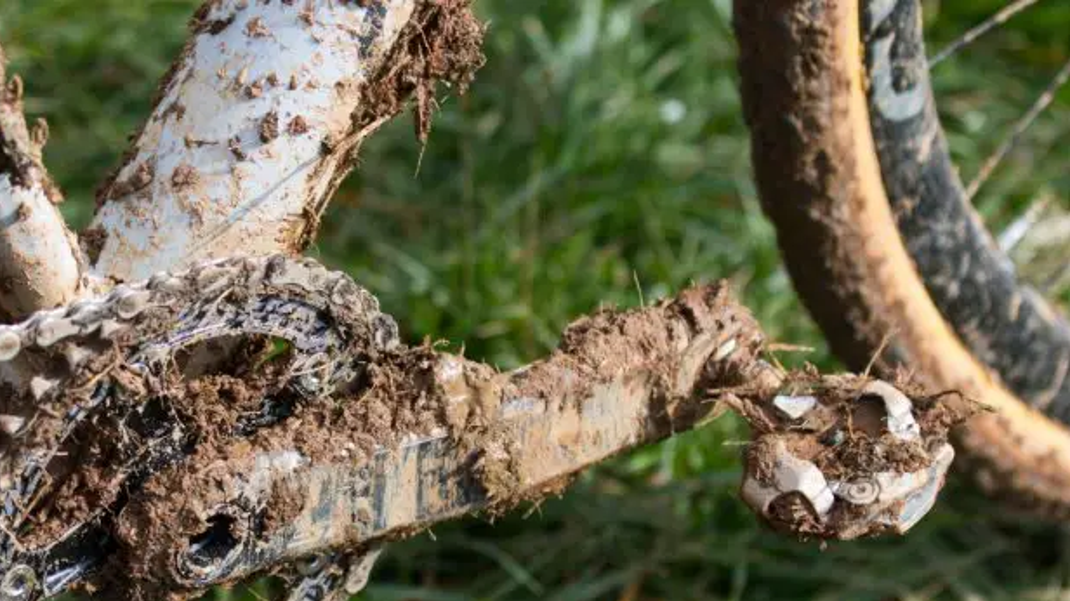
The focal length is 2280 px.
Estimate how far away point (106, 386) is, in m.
0.577
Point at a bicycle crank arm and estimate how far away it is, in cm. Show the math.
Position in the image: (449, 457)
Endpoints: (136, 551), (756, 343)
Apparent span = √((756 - 136)² + (551 - 343)²) = 654 px
Physical span ≈ 18.0 cm
Depth = focal length · physical span / apparent span = 2280 · 18.0 / 654 = 62.8 cm
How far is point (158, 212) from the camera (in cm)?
61.4
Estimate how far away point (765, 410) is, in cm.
64.0
